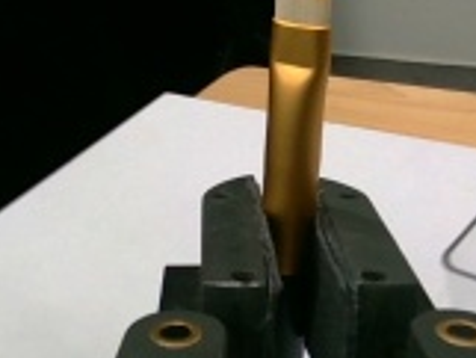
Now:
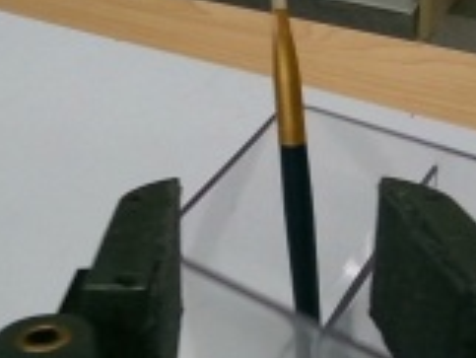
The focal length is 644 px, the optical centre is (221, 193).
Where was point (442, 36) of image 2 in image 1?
out of view
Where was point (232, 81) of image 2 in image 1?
[438, 152]
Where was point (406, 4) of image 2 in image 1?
out of view
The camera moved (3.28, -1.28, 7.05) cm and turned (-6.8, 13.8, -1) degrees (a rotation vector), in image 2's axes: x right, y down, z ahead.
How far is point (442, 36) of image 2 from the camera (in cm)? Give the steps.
Match in image 1: out of view, so can't triangulate
Depth by eye ≈ 142.2 cm
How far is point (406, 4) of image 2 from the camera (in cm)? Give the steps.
Match in image 1: out of view, so can't triangulate
Depth by eye ≈ 137.6 cm
